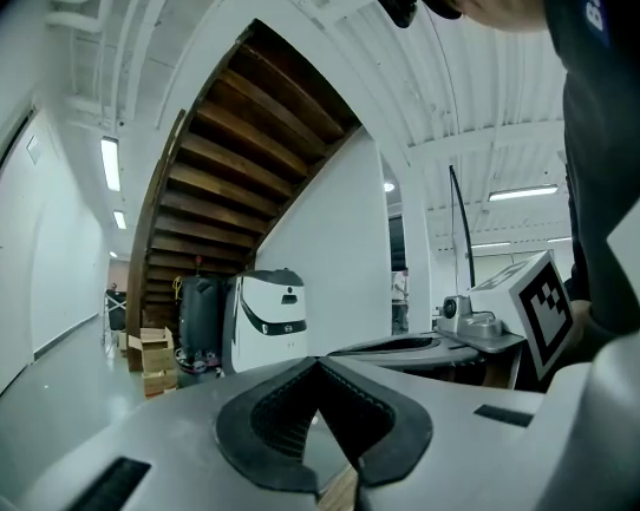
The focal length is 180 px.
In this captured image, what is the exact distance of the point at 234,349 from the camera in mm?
1182

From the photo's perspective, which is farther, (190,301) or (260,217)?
(260,217)

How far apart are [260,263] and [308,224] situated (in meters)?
0.858

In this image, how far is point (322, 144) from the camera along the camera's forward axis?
1.655 metres

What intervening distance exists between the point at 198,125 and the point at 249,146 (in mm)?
444

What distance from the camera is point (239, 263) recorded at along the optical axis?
91.41 inches

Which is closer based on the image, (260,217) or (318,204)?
(318,204)

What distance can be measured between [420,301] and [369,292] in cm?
83.7

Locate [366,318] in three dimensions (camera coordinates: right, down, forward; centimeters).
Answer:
(35.9, 47.4, 128.2)

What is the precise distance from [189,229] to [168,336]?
105.9cm

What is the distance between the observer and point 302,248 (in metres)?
1.797

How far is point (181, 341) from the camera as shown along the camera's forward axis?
1461 mm

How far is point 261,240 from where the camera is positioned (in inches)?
82.75

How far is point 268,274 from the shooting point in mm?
1317

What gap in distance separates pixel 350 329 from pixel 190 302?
1.590 m

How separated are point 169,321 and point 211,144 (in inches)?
99.34

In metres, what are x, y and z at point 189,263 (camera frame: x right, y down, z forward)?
(-1.573, 0.075, 1.850)

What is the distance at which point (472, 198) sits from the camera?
100.34 inches

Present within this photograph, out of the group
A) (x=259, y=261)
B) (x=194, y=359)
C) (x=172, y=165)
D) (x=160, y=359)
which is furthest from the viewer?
(x=259, y=261)

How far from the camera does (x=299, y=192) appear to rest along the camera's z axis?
184.4 cm

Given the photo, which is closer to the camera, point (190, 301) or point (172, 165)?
point (172, 165)

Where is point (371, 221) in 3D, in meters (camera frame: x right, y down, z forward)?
(0.416, -0.281, 1.415)

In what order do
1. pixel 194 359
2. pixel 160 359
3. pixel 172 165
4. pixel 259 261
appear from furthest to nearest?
pixel 259 261 → pixel 194 359 → pixel 172 165 → pixel 160 359
